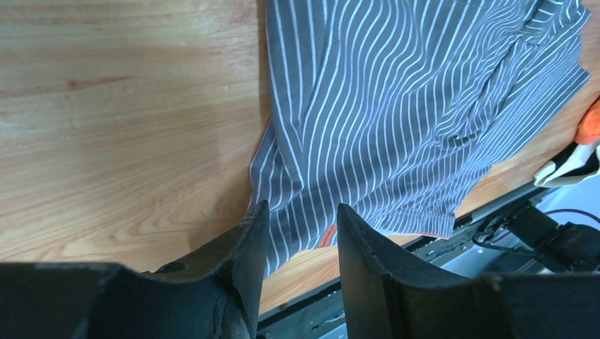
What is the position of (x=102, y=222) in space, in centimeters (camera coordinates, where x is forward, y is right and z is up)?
(14.7, -9.8, -2.4)

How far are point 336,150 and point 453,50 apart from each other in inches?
3.74

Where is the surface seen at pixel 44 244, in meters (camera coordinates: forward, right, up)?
(0.138, -0.119, -0.033)

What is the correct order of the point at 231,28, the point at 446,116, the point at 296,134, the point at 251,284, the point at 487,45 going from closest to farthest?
the point at 251,284
the point at 231,28
the point at 296,134
the point at 487,45
the point at 446,116

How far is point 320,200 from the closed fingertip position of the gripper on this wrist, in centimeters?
5.7

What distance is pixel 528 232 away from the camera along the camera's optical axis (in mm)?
535

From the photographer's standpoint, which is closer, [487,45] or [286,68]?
[286,68]

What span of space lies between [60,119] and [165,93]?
3.8 centimetres

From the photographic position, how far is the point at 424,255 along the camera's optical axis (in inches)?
18.36

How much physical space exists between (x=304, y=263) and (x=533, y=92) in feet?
0.893

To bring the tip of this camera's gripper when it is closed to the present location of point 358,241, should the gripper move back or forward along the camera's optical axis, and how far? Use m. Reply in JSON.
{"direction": "back", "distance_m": 0.054}

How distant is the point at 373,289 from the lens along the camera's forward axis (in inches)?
2.87

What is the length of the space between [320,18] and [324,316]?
1.198 feet

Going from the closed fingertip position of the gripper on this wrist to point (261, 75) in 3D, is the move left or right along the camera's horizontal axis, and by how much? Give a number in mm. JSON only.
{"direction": "left", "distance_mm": 19}

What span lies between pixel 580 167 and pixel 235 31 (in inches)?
23.90

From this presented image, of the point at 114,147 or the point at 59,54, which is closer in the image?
the point at 59,54

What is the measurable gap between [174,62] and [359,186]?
143 millimetres

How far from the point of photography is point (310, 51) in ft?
0.452

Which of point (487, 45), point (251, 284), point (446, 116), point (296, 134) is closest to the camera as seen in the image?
point (251, 284)

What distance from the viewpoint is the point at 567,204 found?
2.513ft

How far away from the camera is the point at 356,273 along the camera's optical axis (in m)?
0.094

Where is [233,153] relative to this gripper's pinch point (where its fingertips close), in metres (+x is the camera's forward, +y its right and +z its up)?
(0.011, -0.037, 0.027)

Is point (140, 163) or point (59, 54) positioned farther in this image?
point (140, 163)

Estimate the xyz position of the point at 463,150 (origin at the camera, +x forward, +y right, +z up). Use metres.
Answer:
(0.282, 0.146, 0.020)

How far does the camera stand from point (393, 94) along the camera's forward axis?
0.192 metres

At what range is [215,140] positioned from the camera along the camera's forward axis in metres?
0.150

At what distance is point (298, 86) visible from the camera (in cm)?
14.5
